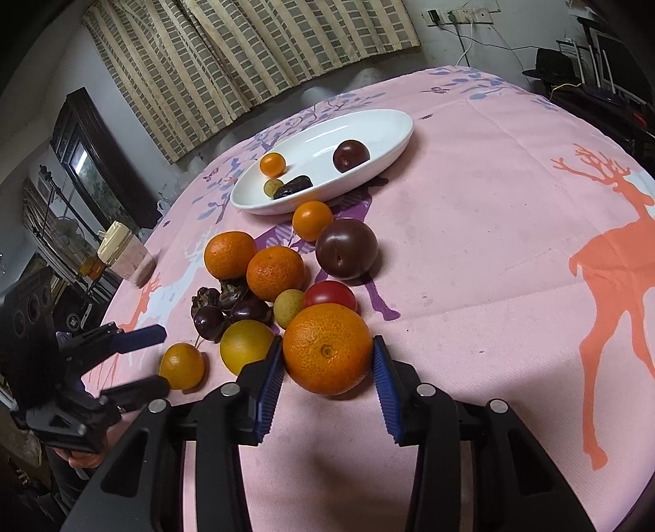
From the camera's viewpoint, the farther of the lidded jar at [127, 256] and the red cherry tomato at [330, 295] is the lidded jar.
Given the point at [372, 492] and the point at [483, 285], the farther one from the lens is the point at [483, 285].
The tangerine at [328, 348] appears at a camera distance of 4 inches.
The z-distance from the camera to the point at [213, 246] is 7 inches.
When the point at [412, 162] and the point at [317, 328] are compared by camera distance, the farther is the point at [412, 162].
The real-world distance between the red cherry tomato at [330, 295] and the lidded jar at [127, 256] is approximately 16 inches.
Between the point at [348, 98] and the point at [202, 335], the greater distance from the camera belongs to the point at [348, 98].
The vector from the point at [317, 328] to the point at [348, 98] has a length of 27 inches.
